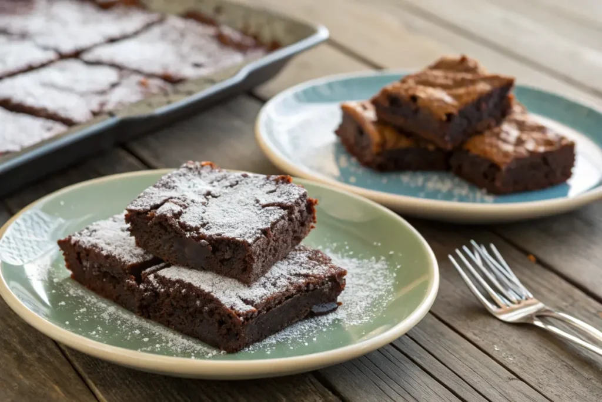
The camera sees the cracked brownie top located at (219,201) at a depth of 44 cm.
The camera sees the fork tine located at (484,282) at a depth of 46 cm.
In real life, the cracked brownie top located at (219,201) is about 7 cm long.
